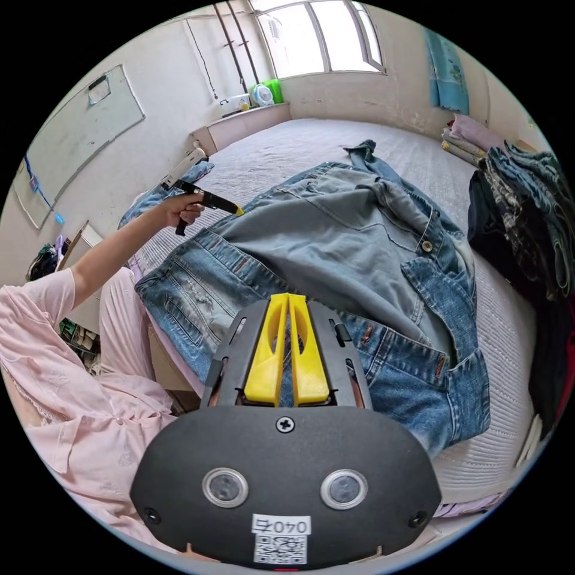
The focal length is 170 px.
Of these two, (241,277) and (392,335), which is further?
(241,277)

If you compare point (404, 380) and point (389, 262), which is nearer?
point (404, 380)

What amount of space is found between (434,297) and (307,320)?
0.25 m

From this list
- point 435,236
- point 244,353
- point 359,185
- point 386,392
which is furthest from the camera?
point 359,185

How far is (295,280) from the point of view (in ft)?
0.88

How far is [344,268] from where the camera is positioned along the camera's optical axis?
25.1 centimetres

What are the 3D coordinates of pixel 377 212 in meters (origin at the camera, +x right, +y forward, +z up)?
(0.194, 0.315, 0.181)

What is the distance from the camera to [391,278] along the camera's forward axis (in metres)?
0.24

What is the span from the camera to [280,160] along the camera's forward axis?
0.59 metres

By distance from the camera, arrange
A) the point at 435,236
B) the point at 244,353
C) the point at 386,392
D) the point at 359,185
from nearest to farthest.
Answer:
the point at 244,353, the point at 386,392, the point at 435,236, the point at 359,185

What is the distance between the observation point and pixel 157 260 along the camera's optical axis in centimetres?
39.1

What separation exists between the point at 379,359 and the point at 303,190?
1.428 feet

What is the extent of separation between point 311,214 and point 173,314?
35.0cm

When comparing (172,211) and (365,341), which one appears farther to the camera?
(172,211)

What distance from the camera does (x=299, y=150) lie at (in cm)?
63.0

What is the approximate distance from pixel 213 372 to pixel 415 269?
0.31 meters

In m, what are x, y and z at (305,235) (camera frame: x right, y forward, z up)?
(0.030, 0.309, 0.114)

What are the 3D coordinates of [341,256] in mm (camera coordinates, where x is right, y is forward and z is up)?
(87, 268, 64)

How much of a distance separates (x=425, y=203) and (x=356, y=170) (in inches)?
11.24

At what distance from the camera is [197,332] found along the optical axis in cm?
25.5

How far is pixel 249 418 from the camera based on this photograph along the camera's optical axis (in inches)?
1.76

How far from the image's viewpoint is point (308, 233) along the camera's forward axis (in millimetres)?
312

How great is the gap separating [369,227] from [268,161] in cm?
60.3
